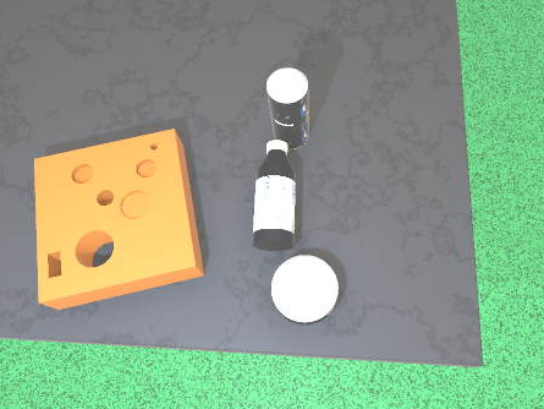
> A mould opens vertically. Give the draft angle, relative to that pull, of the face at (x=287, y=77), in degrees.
90
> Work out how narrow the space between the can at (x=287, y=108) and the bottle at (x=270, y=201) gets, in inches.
0.2
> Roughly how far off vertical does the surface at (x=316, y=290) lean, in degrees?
90
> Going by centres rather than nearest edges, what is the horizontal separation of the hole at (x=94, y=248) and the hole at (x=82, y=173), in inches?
4.3
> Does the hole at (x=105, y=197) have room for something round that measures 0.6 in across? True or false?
True
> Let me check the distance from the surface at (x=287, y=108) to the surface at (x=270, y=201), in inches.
4.8
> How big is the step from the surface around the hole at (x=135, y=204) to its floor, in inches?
0.2
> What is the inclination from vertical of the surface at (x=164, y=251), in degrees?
90
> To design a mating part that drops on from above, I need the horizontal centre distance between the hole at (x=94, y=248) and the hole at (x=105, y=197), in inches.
2.7
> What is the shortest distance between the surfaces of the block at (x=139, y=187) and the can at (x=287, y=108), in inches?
5.3
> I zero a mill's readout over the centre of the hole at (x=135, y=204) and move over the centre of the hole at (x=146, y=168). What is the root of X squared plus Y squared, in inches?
2.1
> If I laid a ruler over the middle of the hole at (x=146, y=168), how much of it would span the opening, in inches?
1.1
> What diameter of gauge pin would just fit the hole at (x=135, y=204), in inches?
1.6
